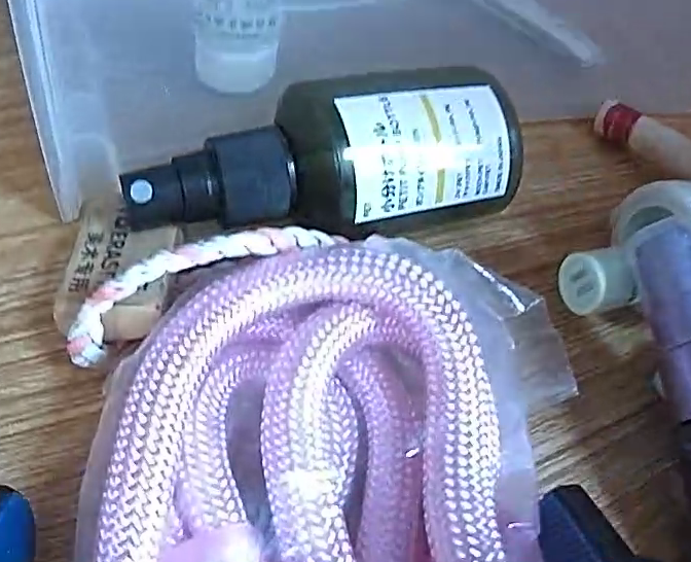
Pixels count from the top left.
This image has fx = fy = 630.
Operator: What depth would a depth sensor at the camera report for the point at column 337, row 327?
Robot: 120mm.
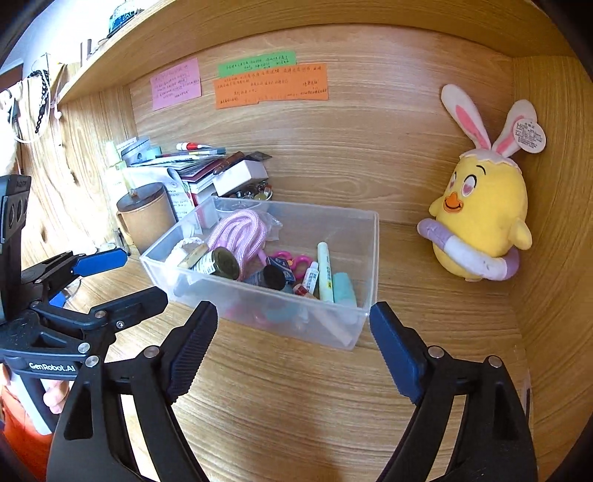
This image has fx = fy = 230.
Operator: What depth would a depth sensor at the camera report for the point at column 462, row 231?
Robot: 215mm.
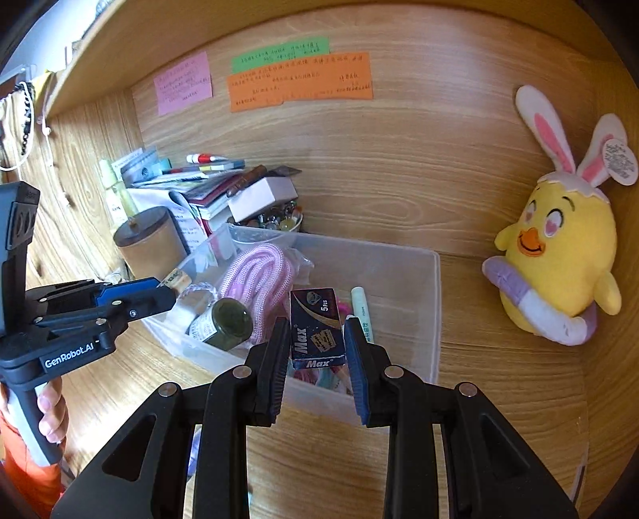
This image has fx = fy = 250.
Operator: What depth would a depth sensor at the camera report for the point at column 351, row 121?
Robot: 270mm.
